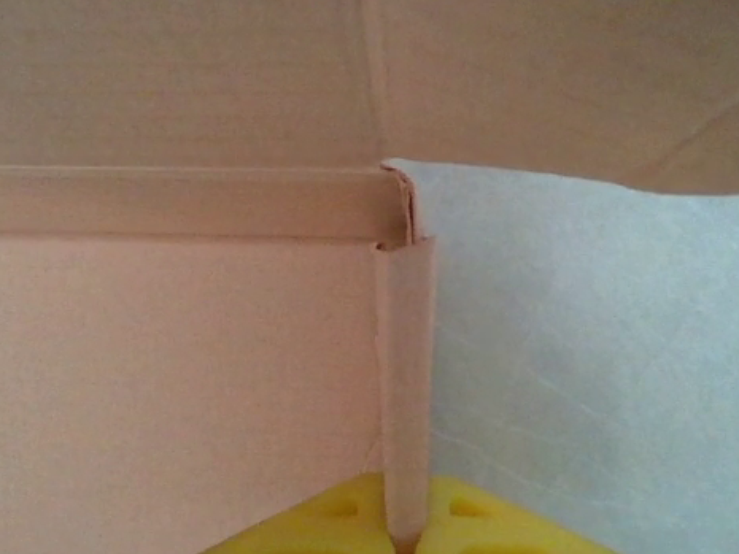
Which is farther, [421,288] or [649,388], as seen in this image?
[649,388]

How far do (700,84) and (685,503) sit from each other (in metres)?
0.07

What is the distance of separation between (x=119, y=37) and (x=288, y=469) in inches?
3.24

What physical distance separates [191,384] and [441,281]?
5.0cm

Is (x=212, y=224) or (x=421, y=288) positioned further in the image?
(x=212, y=224)

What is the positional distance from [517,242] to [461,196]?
1.4 centimetres

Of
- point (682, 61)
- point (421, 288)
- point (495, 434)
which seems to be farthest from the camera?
point (495, 434)

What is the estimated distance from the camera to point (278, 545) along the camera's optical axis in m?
0.07

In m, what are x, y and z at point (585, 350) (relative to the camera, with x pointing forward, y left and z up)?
(0.115, -0.040, -0.014)

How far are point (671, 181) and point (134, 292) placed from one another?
99mm

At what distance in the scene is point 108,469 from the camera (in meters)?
0.12

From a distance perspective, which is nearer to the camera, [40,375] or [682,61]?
[682,61]

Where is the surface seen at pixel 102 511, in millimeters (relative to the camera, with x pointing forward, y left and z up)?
(121, 51, -45)

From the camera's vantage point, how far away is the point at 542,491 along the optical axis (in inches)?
4.62

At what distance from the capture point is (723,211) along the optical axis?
0.359ft

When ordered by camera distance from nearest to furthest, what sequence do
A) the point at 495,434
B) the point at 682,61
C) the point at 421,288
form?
1. the point at 421,288
2. the point at 682,61
3. the point at 495,434

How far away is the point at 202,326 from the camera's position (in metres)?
0.12

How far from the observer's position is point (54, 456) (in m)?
0.12

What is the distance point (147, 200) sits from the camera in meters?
0.11

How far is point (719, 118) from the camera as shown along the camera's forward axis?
0.331 ft

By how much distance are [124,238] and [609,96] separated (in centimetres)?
8.8

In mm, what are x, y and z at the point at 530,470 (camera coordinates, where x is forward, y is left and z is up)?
(117, -31, -37)

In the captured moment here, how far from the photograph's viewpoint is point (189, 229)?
0.368ft
